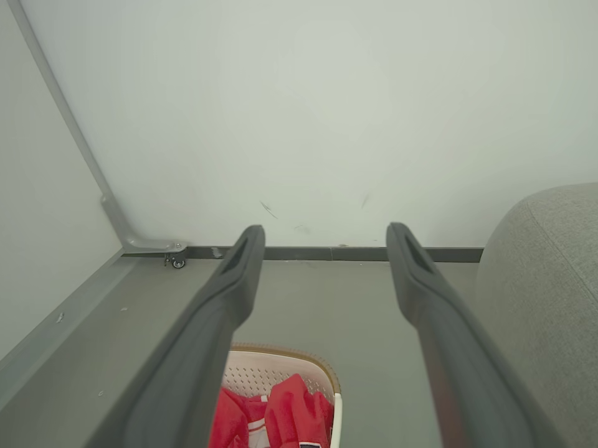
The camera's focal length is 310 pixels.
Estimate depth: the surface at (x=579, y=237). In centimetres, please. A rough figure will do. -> 31 centimetres
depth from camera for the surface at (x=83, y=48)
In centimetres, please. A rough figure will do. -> 77 centimetres
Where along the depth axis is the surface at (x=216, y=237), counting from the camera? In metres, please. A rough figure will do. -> 0.96 metres
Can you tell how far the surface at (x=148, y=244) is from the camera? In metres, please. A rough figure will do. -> 0.99 metres
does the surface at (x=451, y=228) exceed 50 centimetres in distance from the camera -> yep
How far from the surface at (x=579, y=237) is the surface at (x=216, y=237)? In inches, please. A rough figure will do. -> 33 inches
